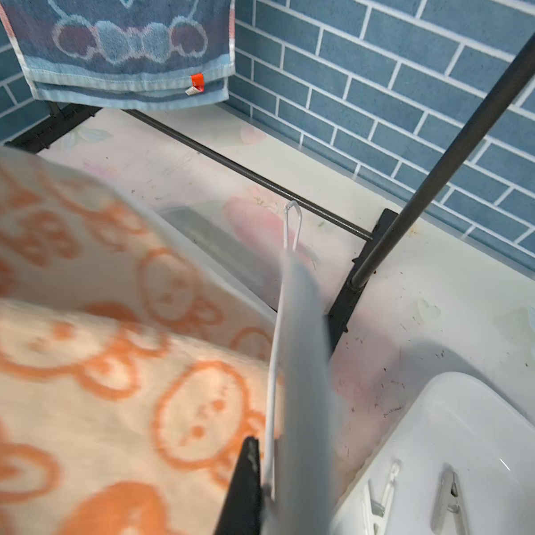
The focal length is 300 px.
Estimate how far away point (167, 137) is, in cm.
56.2
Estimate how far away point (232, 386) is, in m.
0.186
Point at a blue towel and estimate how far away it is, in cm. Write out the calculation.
Location: (103, 52)
Edges: (17, 54), (233, 54)
Size in the image = 233 - 17 = 216 px
Physical size ~ 23.7 cm
Depth = focal length * physical size / size in the image = 300 * 23.7 / 216 = 32.9 cm
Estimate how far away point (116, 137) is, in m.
0.552
